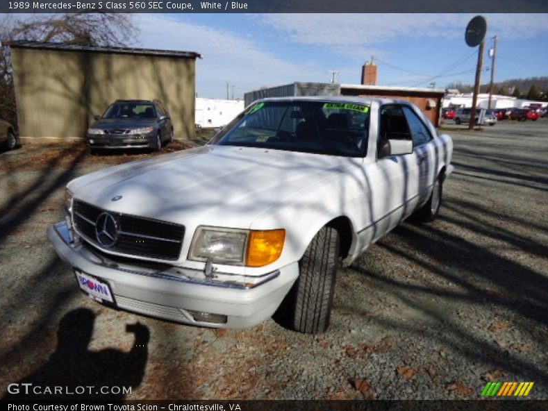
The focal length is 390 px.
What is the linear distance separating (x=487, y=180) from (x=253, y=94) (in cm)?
2610

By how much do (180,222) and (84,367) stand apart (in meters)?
1.06

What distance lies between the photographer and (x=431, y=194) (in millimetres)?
4706

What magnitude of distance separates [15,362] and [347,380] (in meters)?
1.93

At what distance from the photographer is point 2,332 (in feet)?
8.37

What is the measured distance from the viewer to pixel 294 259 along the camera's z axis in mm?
2212

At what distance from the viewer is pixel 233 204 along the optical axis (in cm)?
216

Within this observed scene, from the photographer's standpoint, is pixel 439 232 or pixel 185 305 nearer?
pixel 185 305

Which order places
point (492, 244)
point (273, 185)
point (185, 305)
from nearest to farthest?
1. point (185, 305)
2. point (273, 185)
3. point (492, 244)

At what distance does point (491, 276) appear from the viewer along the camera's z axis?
350 centimetres

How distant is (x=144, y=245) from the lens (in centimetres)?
216

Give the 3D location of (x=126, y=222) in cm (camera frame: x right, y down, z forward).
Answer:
(-83, 10, 219)

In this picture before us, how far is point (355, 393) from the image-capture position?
2.07m

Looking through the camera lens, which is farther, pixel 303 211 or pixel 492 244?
pixel 492 244

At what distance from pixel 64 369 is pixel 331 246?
1723mm

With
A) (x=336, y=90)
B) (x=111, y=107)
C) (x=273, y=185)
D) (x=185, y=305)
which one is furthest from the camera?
(x=336, y=90)

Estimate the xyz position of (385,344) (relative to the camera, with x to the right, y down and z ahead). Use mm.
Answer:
(715, 891, 2489)

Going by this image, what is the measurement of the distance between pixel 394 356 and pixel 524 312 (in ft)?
4.10

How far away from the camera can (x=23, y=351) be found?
7.79ft

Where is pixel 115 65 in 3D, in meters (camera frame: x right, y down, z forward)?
(-5.74, -5.07, 14.08)

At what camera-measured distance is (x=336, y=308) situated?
9.56 feet

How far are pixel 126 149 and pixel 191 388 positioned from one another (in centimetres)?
871

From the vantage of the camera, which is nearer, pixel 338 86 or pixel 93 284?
pixel 93 284
